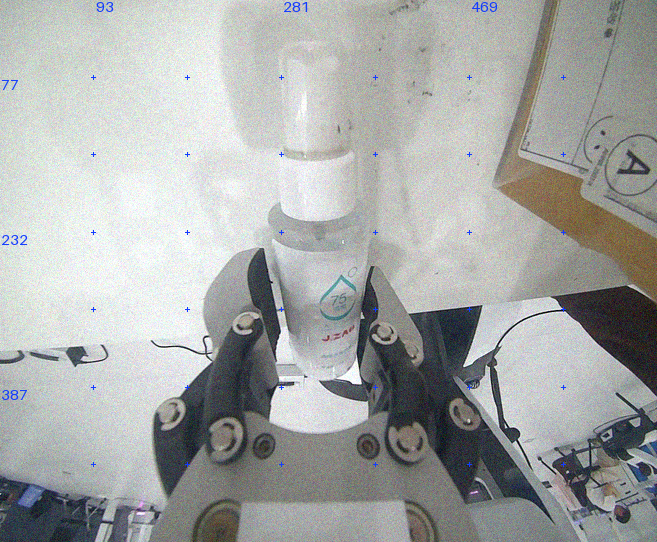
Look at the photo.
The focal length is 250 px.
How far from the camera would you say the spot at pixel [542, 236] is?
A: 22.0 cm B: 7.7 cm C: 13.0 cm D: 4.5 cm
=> C: 13.0 cm
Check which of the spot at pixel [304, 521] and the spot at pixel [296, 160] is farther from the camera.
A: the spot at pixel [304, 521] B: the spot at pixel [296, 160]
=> B: the spot at pixel [296, 160]
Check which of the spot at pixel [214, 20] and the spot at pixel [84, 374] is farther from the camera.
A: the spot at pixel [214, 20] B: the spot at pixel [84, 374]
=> B: the spot at pixel [84, 374]
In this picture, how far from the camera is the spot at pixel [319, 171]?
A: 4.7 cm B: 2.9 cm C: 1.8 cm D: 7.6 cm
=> D: 7.6 cm
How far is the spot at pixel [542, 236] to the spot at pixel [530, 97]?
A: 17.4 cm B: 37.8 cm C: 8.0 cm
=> C: 8.0 cm
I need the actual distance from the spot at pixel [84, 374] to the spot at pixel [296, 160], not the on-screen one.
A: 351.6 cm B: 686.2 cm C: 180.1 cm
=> C: 180.1 cm
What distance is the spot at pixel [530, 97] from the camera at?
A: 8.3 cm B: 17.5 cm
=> A: 8.3 cm
